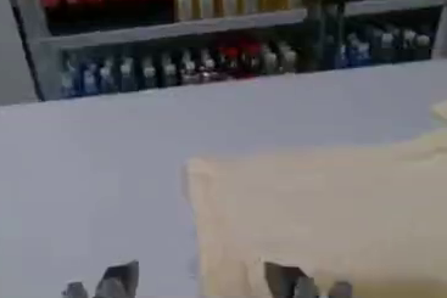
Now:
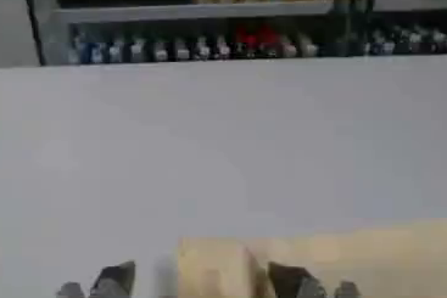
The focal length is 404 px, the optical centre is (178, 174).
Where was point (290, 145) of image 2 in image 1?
[261, 156]
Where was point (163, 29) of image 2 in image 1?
[150, 48]
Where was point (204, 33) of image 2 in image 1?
[188, 48]
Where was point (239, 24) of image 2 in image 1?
[221, 37]
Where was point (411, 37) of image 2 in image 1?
[383, 37]
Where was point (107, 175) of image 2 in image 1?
[108, 195]
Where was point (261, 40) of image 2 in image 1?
[242, 50]
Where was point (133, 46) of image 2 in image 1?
[122, 66]
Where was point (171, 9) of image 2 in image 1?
[155, 29]
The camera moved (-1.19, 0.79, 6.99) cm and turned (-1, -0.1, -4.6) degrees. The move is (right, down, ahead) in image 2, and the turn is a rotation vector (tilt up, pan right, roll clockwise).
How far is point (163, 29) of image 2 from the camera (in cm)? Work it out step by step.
Same point in image 1: (150, 48)
Lens distortion: small
Corrected for the turn = (150, 48) rotated by (1, 0.1, 4.6) degrees = (161, 38)
Disparity in y = 38 - 29 = 9 px, too small to triangulate
Estimated depth ~ 148.3 cm
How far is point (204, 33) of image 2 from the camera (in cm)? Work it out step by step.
Same point in image 1: (188, 48)
Lens distortion: small
Corrected for the turn = (188, 48) rotated by (1, 0.1, 4.6) degrees = (199, 41)
Disparity in y = 41 - 33 = 8 px, too small to triangulate
Estimated depth ~ 148.4 cm
